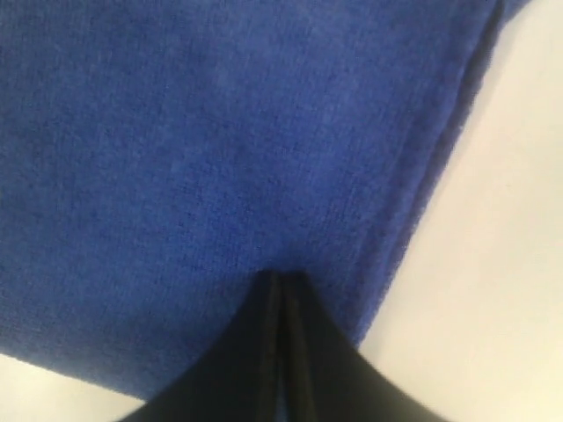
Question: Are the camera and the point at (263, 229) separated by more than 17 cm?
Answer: nope

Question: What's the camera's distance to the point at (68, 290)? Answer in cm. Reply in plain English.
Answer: Looks like 11.9 cm.

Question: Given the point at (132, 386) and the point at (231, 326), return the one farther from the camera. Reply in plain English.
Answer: Farther: the point at (132, 386)

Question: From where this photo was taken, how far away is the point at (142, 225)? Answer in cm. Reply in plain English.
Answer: It's roughly 11.3 cm from the lens.

